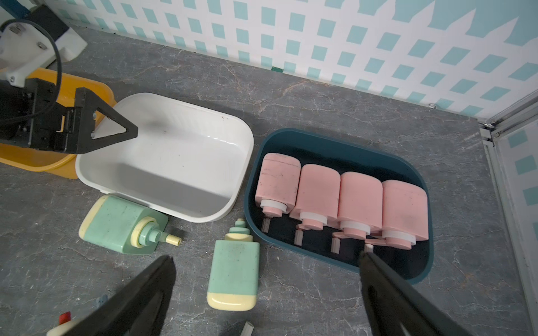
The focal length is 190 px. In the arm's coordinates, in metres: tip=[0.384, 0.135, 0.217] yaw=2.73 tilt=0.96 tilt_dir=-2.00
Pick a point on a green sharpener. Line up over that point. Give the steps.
Green sharpener: at (233, 267)
Going straight down, the gripper lands at: (261, 271)
Offset right in the picture ≈ -0.033 m
Offset up in the picture ≈ 0.003 m
Picture right, in the arm's axes = (cos(yaw), sin(yaw)) = (cos(2.73), sin(2.73)) = (-0.916, 0.400)
Picture up, in the arm's axes = (-sin(yaw), cos(yaw)) = (-0.400, -0.916)
Move = offset right × picture right + offset up × picture up = -0.033 × (-0.916, 0.400) + 0.003 × (-0.400, -0.916) = (0.029, -0.016) m
Target = tip + move = (0.384, 0.135) + (0.029, -0.016) = (0.413, 0.119) m
Length of the move = √(0.029² + (-0.016)²) = 0.033 m
Lined up already (within 0.02 m)? 0.033 ≥ 0.02, so no
